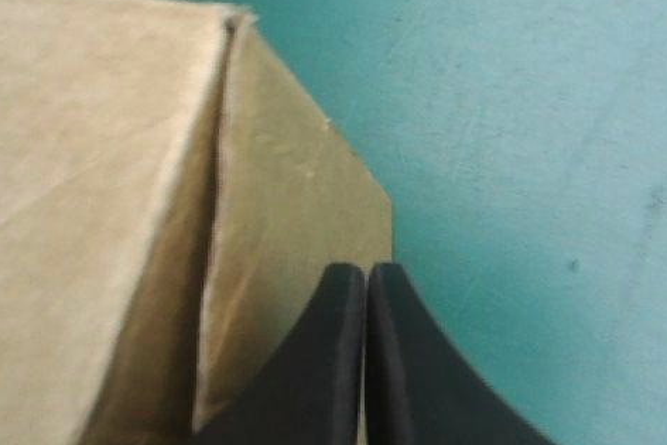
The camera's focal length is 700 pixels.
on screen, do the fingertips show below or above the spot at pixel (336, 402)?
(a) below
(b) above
(b)

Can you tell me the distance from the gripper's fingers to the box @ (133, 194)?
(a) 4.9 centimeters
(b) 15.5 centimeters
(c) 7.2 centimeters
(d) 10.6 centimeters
(a)

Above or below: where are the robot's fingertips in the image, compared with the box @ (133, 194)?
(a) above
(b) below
(b)

